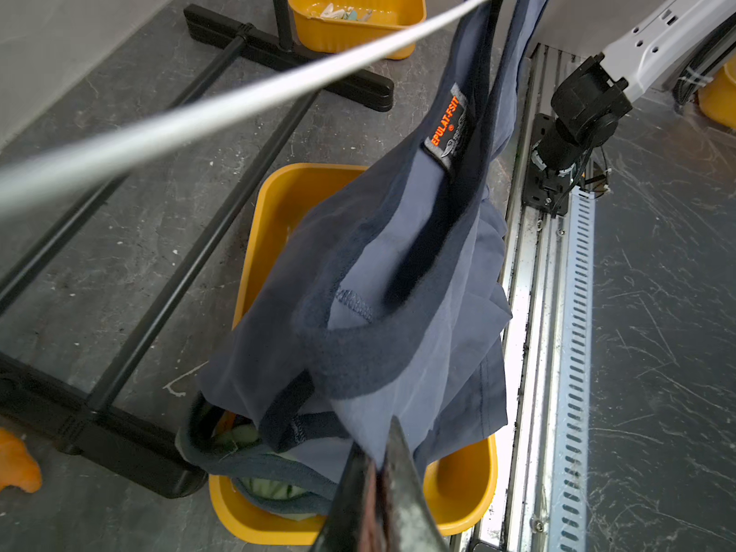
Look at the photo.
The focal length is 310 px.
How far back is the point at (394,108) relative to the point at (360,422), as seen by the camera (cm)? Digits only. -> 45.7
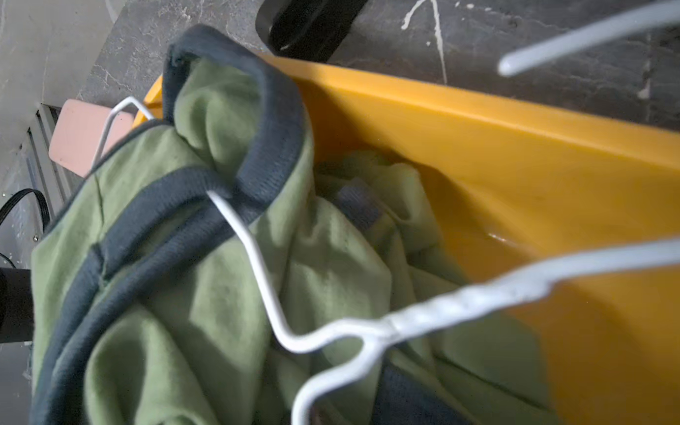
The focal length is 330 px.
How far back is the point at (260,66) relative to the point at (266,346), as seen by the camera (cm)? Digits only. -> 2.9
